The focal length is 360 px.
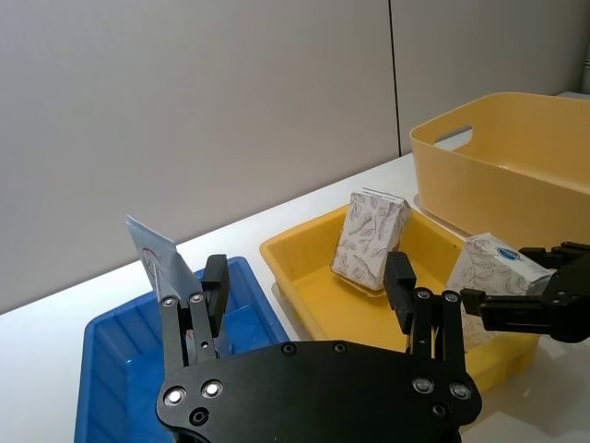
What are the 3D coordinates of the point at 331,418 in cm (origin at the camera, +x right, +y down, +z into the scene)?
(1.0, 5.5, 10.1)

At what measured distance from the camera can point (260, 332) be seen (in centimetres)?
39.5

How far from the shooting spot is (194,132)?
0.53 metres

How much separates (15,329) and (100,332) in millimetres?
197

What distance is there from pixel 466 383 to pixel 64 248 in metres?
0.55

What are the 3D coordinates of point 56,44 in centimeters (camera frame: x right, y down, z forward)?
(-27.1, -20.3, 41.0)

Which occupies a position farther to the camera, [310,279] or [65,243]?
[65,243]

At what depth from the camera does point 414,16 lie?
1.974 ft

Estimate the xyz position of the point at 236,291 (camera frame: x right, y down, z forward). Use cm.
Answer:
(-6.6, 7.9, 41.9)

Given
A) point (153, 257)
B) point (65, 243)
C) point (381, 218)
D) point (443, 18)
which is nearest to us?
point (153, 257)

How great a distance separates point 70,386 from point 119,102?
34.3 cm

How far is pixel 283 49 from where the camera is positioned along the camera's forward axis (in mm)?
532

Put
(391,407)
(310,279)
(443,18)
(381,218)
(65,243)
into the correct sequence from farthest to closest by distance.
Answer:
(443,18), (65,243), (310,279), (381,218), (391,407)

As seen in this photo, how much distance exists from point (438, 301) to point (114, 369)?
0.36 metres

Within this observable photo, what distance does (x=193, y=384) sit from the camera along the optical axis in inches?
4.39

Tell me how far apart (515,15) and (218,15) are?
1.919 feet

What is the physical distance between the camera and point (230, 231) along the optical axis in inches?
23.83

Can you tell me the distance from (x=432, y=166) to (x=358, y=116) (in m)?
0.23

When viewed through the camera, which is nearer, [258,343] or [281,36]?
[258,343]

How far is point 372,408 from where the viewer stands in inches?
4.05

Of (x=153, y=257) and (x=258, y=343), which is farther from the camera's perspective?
(x=258, y=343)

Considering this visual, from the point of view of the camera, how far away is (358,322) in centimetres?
39.0

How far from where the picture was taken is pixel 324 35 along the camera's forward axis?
0.55 metres
